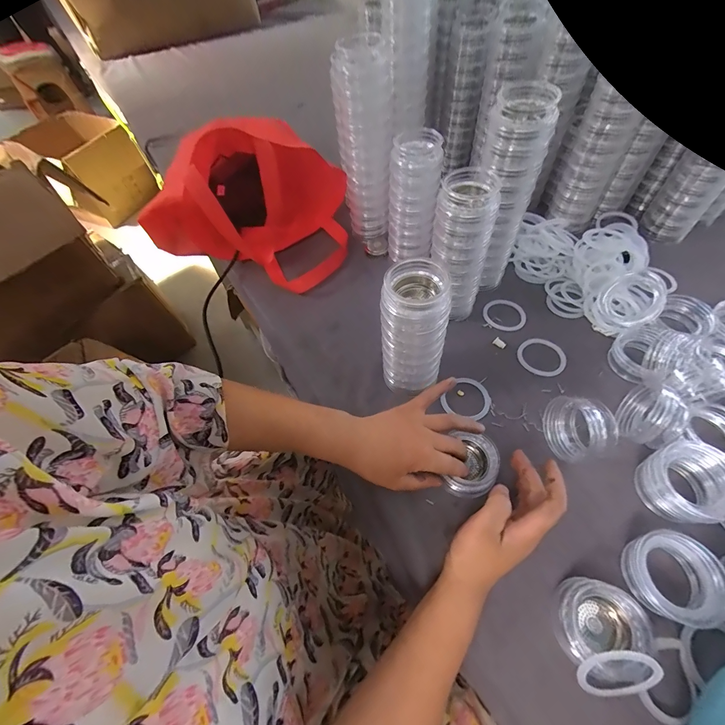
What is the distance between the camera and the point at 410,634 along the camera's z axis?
0.895 feet

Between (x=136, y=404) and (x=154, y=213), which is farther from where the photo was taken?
(x=154, y=213)

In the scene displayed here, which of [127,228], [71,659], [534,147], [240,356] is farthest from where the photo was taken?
[127,228]

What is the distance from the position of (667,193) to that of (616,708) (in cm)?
64.4

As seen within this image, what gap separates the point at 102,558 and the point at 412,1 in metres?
0.666

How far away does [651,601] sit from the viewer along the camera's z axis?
0.984 feet

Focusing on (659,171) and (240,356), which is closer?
(659,171)

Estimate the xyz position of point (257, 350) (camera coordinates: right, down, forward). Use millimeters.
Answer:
(-463, -51, 1507)

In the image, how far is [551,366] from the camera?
0.441 m

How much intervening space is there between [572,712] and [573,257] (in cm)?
52.3

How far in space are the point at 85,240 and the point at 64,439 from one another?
1011mm

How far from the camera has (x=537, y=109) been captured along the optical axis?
1.137 feet

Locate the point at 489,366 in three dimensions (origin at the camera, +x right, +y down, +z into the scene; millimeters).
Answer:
(167, 6, 447)

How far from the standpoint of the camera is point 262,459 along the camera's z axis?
0.526m

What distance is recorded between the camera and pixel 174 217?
554 mm

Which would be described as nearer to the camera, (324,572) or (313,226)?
(324,572)

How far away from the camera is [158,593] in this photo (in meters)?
0.205

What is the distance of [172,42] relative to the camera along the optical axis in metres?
1.311

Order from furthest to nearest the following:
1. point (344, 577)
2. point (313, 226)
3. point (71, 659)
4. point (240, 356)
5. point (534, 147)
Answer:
point (240, 356) > point (313, 226) > point (344, 577) > point (534, 147) > point (71, 659)

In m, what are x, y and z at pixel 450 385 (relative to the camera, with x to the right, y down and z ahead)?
(0.090, 0.023, 0.349)

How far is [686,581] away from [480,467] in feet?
0.623

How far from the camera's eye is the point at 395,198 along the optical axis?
18.73 inches

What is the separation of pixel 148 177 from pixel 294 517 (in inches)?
91.45
